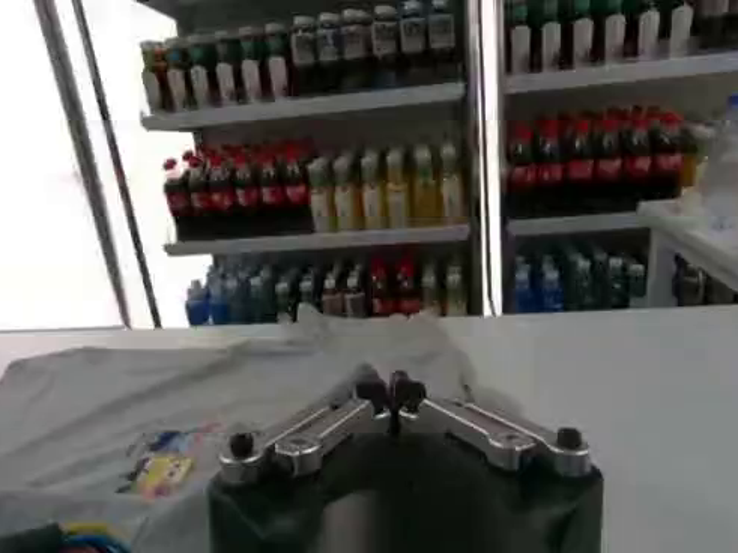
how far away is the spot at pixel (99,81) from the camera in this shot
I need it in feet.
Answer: Looks like 4.2 feet.
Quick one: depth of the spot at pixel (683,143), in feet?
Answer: I'd say 4.0 feet.
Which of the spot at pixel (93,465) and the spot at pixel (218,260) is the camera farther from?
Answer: The spot at pixel (218,260), it's more distant.
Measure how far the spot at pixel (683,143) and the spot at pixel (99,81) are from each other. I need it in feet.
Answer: Roughly 4.9 feet in a straight line.
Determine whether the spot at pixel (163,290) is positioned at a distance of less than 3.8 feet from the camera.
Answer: no
